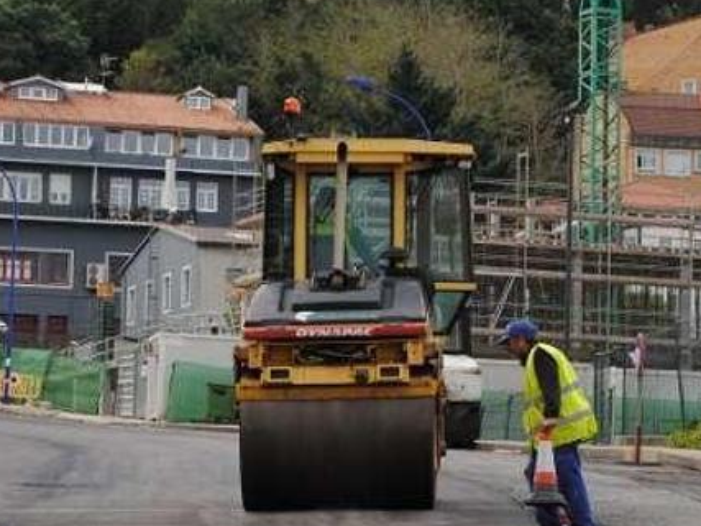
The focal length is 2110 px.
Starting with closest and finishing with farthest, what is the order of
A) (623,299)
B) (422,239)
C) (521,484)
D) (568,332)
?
(422,239) < (521,484) < (568,332) < (623,299)

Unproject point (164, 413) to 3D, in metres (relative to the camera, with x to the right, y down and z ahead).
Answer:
(-5.52, 4.48, 63.28)

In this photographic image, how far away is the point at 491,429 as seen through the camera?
58.3m

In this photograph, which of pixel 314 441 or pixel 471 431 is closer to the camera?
pixel 314 441

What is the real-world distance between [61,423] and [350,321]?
40.6 meters

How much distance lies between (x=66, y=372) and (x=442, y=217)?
5635 centimetres

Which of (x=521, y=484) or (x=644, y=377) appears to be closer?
(x=521, y=484)

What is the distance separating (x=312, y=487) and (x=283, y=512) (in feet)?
1.91

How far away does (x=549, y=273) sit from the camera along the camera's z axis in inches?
2612

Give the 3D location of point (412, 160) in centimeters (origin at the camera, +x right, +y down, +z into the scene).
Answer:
(61, -100, 2070)

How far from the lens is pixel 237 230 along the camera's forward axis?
263 ft

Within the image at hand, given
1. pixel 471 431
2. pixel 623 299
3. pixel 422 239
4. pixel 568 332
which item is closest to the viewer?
pixel 422 239

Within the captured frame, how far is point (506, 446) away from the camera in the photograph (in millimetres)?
46974

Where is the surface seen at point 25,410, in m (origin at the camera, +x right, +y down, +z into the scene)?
(-10.80, 4.89, 70.85)

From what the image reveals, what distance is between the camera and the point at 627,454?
39780 mm

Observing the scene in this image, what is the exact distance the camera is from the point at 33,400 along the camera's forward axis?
75889mm

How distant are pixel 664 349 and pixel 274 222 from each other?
150 feet

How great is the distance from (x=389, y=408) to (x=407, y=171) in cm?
290

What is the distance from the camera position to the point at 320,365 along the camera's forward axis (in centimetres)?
1887

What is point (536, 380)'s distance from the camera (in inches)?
669

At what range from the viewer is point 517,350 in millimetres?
17608

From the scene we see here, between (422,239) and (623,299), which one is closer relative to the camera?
(422,239)

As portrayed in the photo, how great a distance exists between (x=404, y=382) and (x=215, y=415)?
1726 inches
